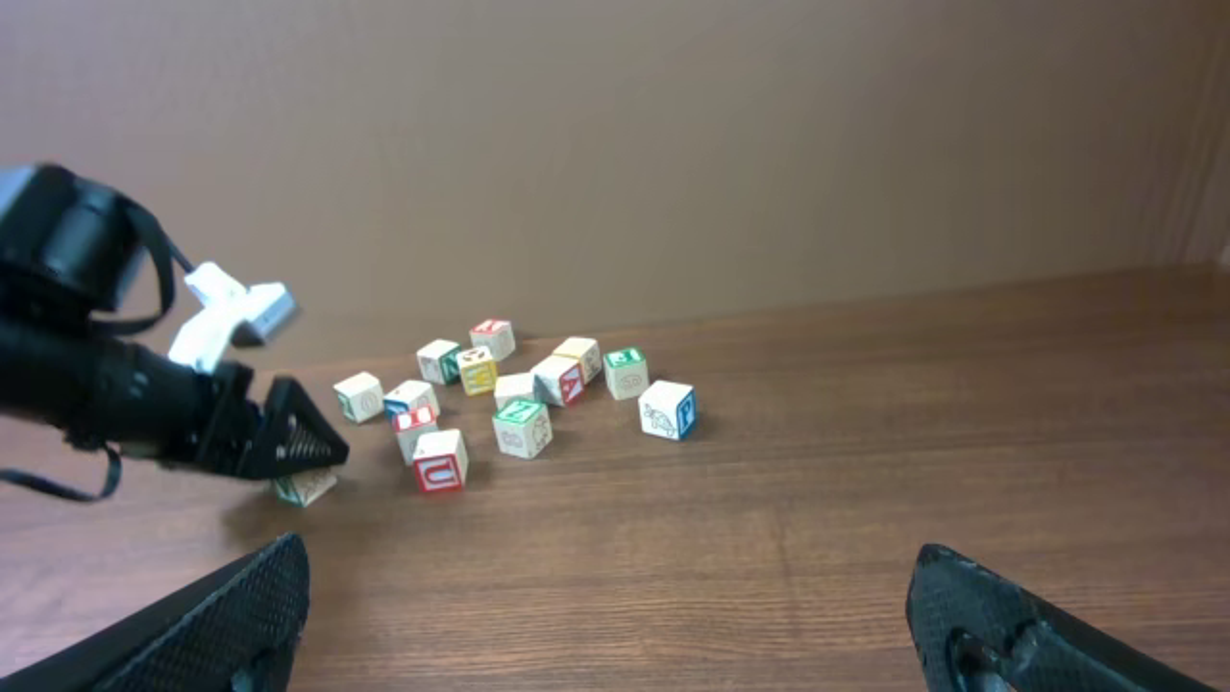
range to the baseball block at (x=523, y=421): 44.5 centimeters
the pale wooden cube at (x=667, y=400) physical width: 4.0 centimeters
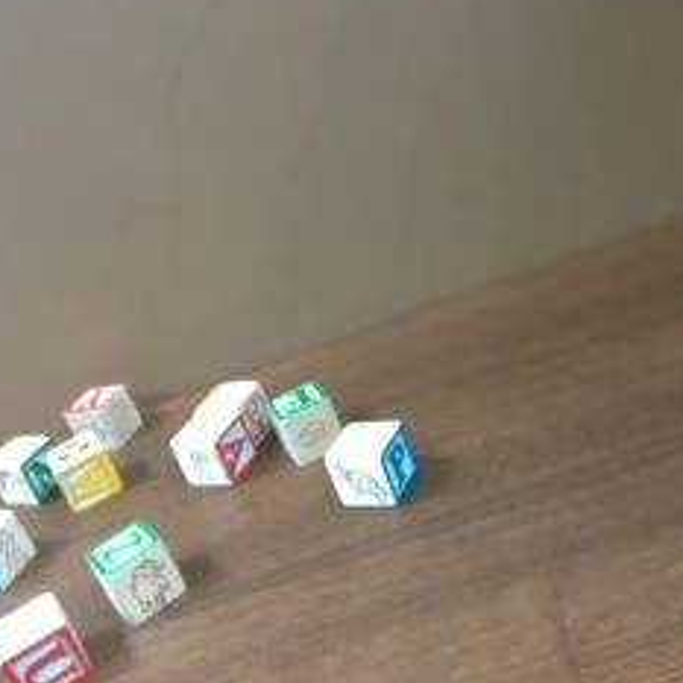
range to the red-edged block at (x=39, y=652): 39.6 centimeters
